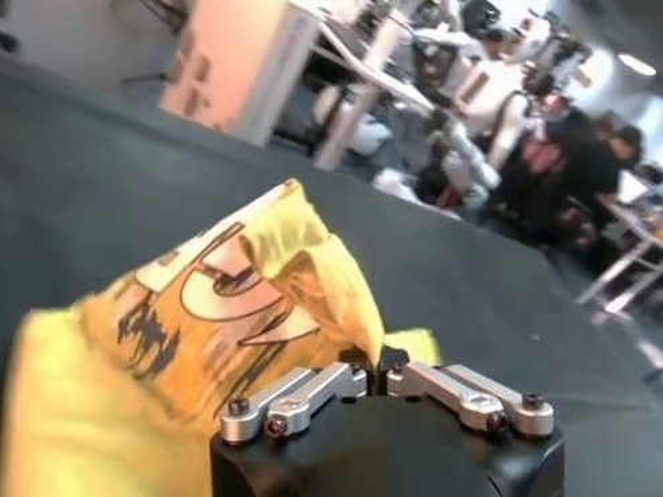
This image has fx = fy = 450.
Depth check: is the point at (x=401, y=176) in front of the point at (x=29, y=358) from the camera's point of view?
no
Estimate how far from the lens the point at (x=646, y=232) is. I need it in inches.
about 122.4 inches
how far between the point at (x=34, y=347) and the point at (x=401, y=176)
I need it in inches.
about 92.4 inches
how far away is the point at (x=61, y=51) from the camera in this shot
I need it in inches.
about 84.5 inches
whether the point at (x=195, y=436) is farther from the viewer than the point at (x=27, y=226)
no
